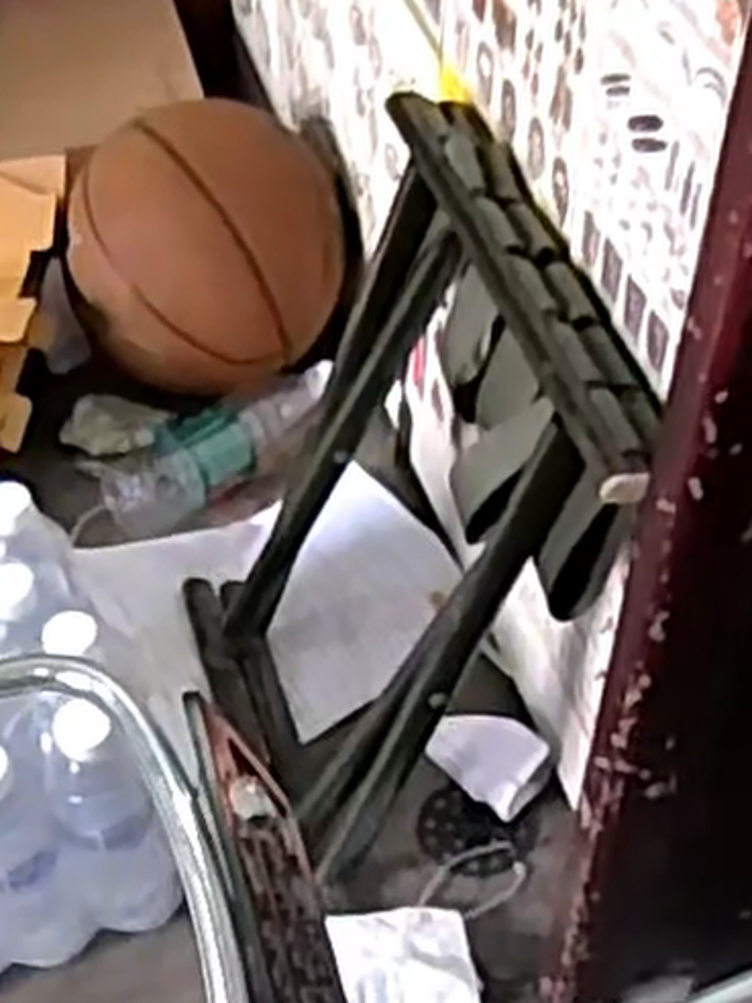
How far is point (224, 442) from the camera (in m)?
1.214
